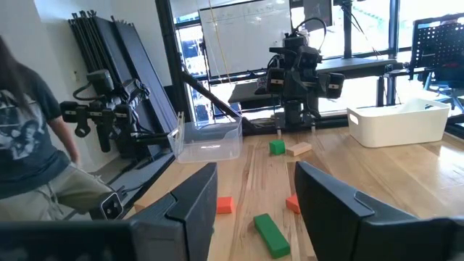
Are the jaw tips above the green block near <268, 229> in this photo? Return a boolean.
True.

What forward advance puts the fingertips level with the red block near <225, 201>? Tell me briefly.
Looks like 254 mm.

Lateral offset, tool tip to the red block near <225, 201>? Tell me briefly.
Approximately 33 mm to the left.

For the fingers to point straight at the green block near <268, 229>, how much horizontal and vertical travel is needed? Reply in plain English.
34 mm to the right and 199 mm down to line up with the green block near <268, 229>.

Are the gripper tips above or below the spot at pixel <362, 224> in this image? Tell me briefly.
In the image, the gripper tips are above the spot at pixel <362, 224>.

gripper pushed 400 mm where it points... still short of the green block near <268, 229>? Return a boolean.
false

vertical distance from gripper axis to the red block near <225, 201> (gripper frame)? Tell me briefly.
Shift 211 mm down to line up.

